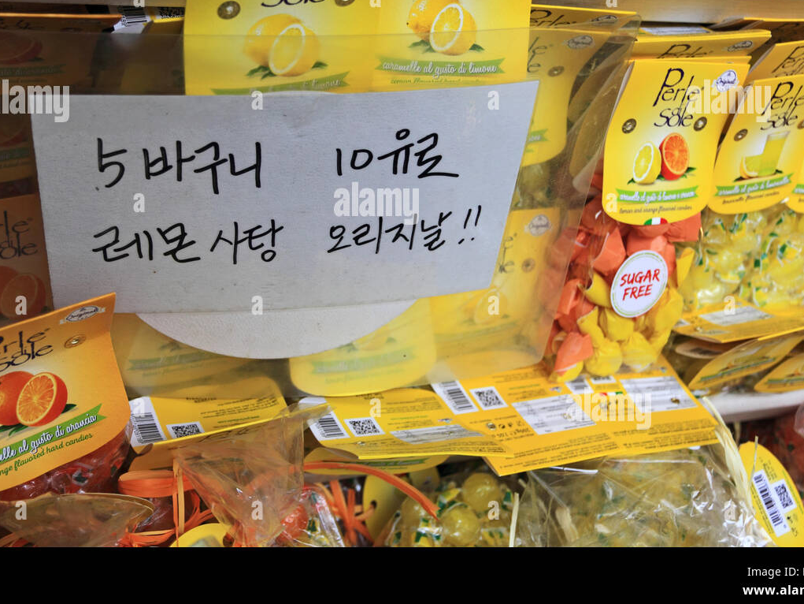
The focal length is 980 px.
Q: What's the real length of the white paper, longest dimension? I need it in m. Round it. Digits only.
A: 0.24
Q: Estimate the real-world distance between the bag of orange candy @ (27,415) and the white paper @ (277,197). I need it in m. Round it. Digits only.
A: 0.17
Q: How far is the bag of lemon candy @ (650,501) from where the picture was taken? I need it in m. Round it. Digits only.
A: 0.61
